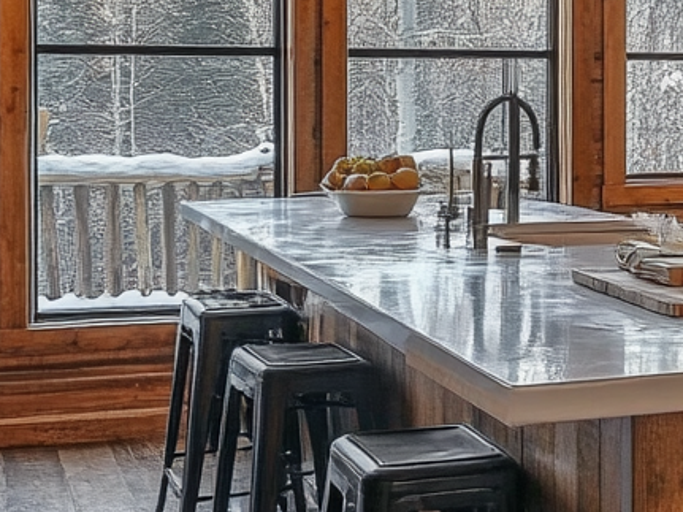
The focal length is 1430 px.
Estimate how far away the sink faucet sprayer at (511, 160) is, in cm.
339.1
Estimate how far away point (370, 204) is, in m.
4.074
